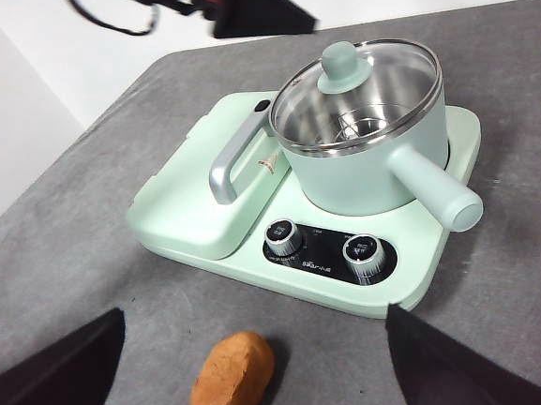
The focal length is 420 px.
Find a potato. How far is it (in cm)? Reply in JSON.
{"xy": [232, 383], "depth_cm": 36.0}
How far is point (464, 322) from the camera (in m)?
0.360
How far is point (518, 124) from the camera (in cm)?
47.7
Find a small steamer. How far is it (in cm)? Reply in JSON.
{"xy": [369, 155], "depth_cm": 35.2}
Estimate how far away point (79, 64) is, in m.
1.307
